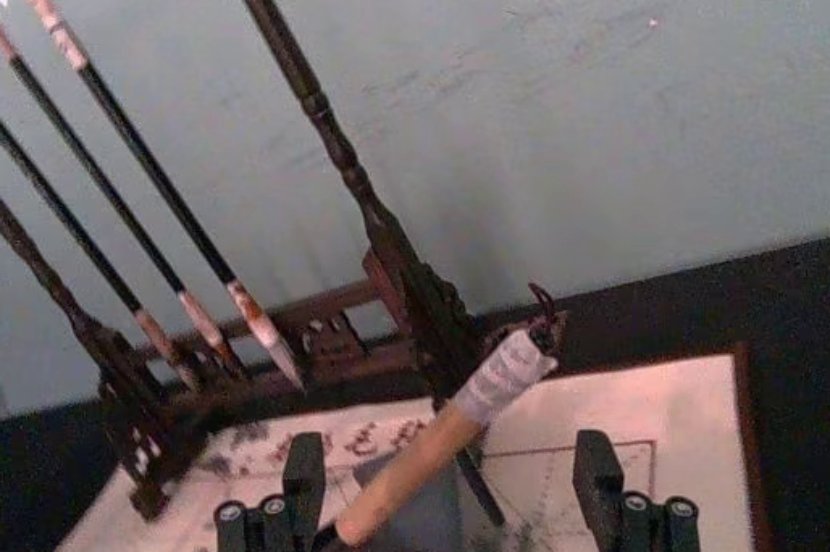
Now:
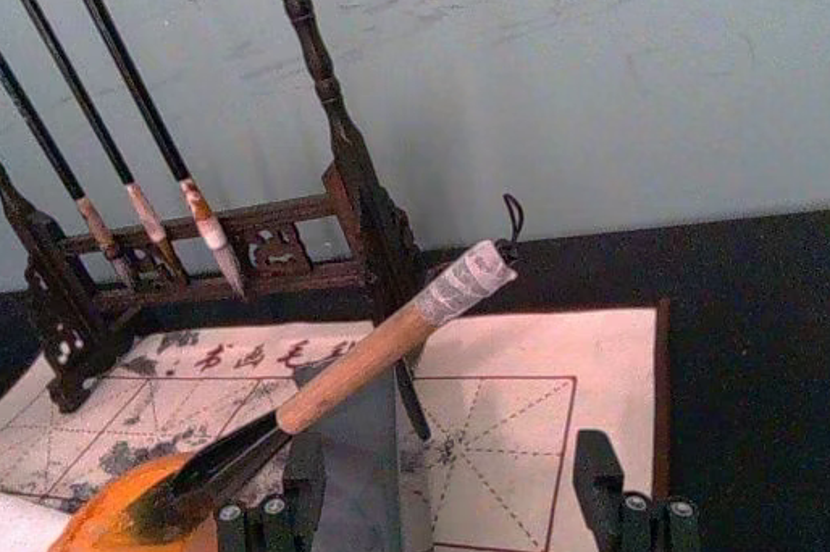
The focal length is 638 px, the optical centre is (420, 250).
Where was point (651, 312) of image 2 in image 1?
[728, 359]
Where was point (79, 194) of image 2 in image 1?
[138, 307]
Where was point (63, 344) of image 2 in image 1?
[140, 452]
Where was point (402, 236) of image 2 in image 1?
[452, 309]
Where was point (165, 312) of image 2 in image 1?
[233, 407]
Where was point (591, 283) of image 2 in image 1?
[658, 332]
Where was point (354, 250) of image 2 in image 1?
[404, 332]
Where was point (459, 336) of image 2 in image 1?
[524, 407]
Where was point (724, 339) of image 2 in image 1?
[812, 382]
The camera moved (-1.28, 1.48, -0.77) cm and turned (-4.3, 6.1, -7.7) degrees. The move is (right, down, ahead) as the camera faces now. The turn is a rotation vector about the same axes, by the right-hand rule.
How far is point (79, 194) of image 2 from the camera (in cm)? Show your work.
Match in image 1: (138, 307)
Lens distortion: small
Without the rotation = (138, 307) rotated by (4.3, -6.1, 7.7) degrees = (51, 216)
Parallax in x = 51 − 79 = -28 px
Pixels from centre = 51 − 420 = -369 px
Depth = (focal length × move right − pixels from centre × move ahead) / parallax = (638 × (-1.28) − (-369) × (-0.77)) / (-28) = (-816.64 − 284.13) / (-28) = -1100.77 / (-28) = 39.3 cm
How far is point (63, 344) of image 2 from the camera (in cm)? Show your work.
Match in image 1: (140, 452)
Lens distortion: small
Without the rotation = (140, 452) rotated by (4.3, -6.1, 7.7) degrees = (38, 365)
Parallax in x = 38 − 63 = -25 px
Pixels from centre = 38 − 420 = -382 px
Depth = (focal length × move right − pixels from centre × move ahead) / parallax = (638 × (-1.28) − (-382) × (-0.77)) / (-25) = (-816.64 − 294.14) / (-25) = -1110.78 / (-25) = 44.4 cm
